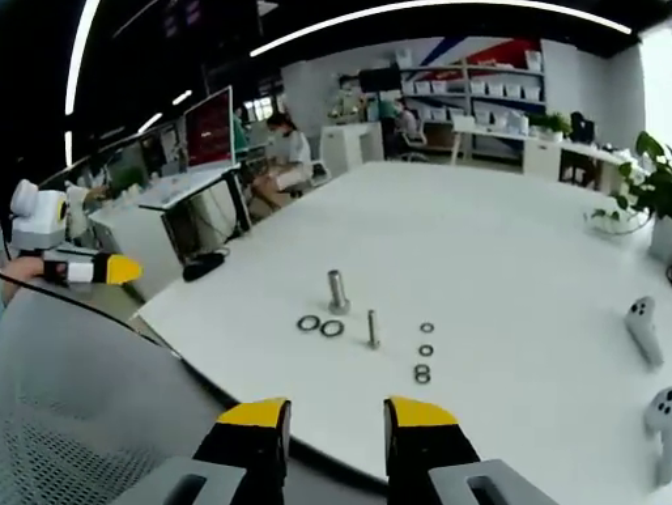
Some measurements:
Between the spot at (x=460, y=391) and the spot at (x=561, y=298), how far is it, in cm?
26.4 centimetres
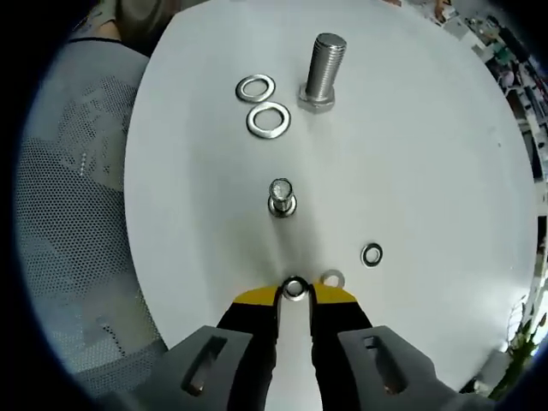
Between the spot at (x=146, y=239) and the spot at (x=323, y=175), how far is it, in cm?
16.1 centimetres
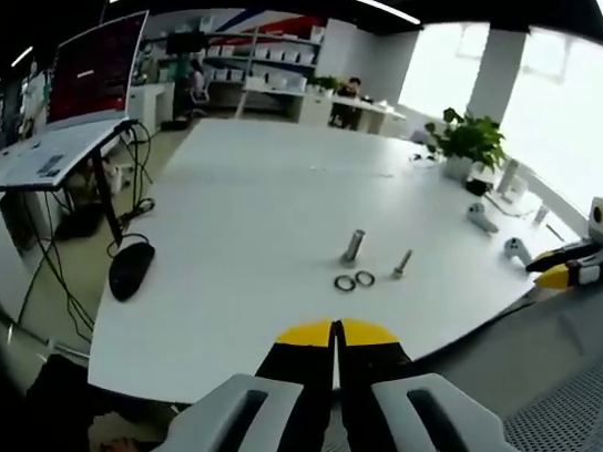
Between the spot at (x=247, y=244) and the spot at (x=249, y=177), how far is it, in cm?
25.6 centimetres
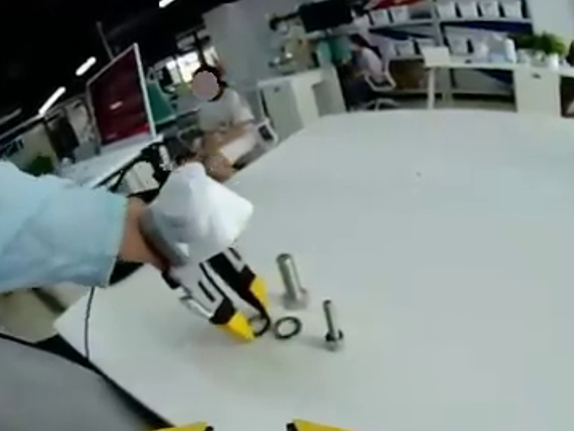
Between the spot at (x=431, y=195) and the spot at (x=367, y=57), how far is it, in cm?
433.9 centimetres
